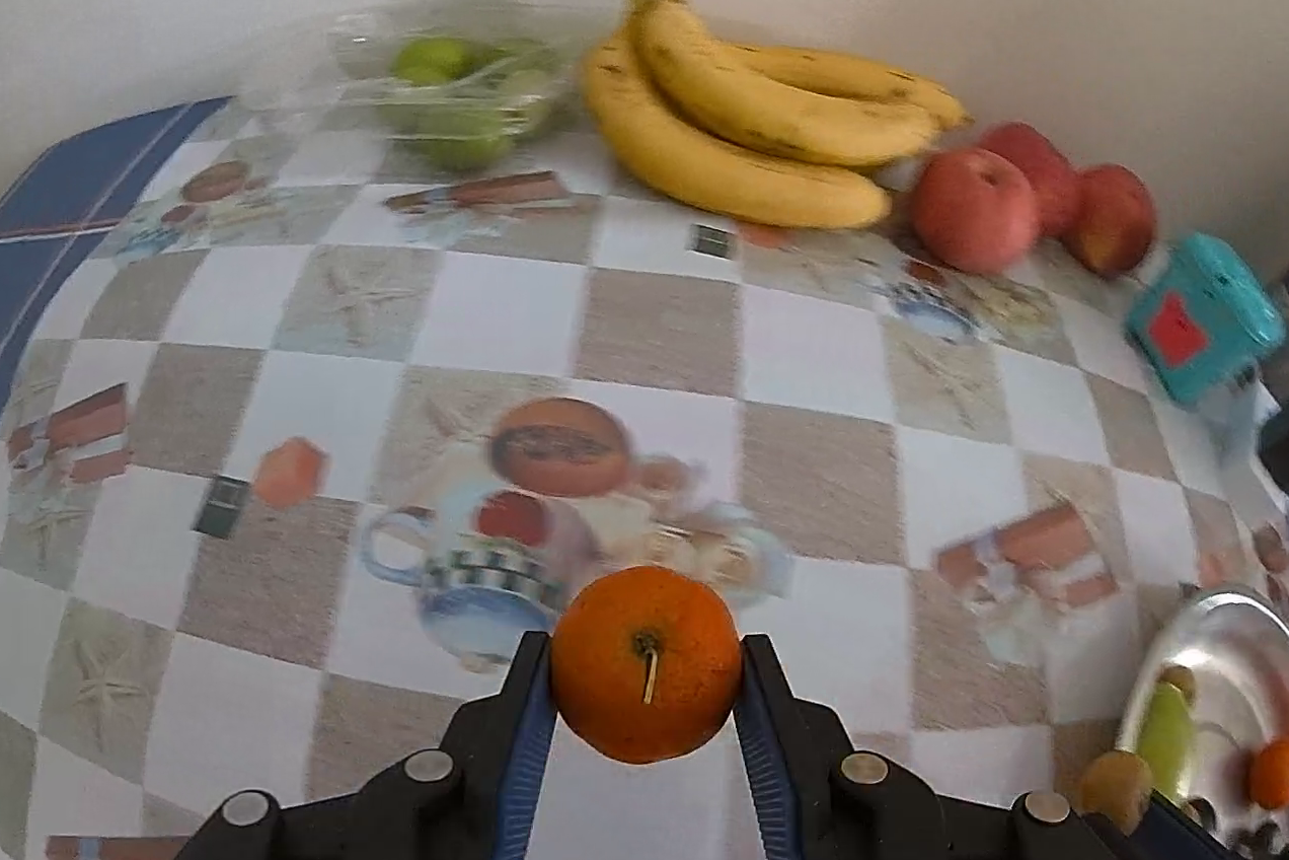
(1) Does the width of the orange at 647,647 exceed 3 inches?
Solution: no
